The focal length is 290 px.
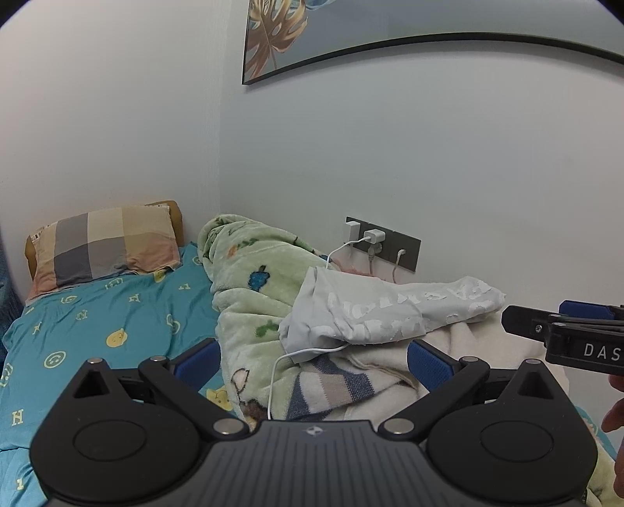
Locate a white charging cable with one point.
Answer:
(316, 350)

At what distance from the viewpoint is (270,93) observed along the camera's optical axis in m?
1.036

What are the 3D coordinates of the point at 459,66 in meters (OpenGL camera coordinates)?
(0.337, 0.479, -0.488)

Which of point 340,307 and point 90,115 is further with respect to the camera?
point 90,115

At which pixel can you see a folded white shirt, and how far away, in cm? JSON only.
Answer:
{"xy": [390, 308], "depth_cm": 40.9}

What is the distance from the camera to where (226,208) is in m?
1.552

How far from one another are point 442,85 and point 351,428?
0.742m

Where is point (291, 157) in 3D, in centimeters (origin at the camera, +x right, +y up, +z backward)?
(-8.6, 42.8, -102.2)

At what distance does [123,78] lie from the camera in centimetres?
99.3

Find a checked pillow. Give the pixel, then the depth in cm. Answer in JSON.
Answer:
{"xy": [105, 246], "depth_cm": 101.2}

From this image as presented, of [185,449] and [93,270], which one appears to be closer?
[185,449]

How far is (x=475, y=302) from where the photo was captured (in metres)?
0.385

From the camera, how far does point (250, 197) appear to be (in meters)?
1.314

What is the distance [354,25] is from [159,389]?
0.973m

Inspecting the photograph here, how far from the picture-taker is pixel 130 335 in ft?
2.255

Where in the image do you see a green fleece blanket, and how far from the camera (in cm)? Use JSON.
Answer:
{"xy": [250, 296], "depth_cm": 60.5}

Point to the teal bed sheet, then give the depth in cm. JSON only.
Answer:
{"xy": [117, 312], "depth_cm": 76.7}

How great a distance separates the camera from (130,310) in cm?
79.3

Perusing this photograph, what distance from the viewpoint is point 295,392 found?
15.75 inches

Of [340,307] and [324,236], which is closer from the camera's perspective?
[340,307]

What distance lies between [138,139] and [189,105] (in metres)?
0.335

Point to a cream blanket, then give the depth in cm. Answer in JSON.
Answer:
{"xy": [390, 374], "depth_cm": 39.6}

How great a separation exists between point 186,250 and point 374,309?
1075 mm
